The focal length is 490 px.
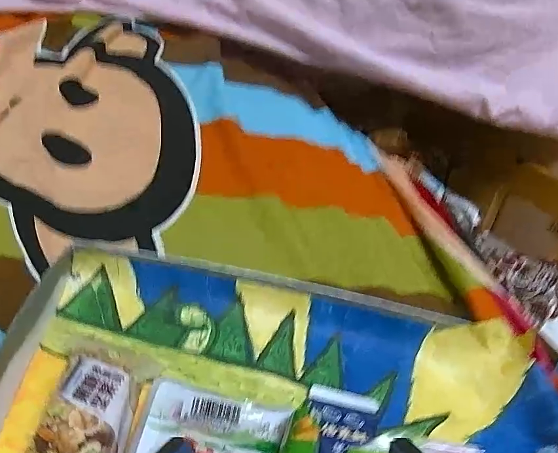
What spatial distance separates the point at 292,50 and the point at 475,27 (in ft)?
0.777

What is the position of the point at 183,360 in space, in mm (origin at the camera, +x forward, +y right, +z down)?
(287, -60, 81)

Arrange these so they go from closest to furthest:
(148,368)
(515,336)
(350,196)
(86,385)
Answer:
(86,385)
(148,368)
(515,336)
(350,196)

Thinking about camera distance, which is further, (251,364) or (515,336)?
(515,336)

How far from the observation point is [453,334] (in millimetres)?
354

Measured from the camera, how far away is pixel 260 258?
37.8 centimetres

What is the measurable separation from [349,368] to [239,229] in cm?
14.2

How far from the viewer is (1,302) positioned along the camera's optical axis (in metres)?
0.267

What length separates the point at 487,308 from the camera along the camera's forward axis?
0.396m

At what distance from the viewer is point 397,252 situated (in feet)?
1.408

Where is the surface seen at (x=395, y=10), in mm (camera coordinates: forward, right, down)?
(555, 140, -276)

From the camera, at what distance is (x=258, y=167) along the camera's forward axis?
0.438 m

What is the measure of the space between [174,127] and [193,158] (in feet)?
0.135

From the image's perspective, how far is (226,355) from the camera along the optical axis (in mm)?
301

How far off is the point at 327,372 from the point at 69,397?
6.79 inches

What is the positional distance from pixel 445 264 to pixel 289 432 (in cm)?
26.9

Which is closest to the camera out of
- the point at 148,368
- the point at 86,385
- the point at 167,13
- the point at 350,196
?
the point at 86,385

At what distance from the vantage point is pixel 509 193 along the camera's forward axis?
0.688 m

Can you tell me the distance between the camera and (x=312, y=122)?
0.520 metres

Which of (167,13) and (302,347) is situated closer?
(302,347)

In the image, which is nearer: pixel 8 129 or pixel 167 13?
pixel 8 129

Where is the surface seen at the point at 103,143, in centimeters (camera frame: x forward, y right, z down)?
(40.0, -15.1, -7.7)

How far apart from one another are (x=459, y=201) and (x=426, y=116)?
9.84 inches
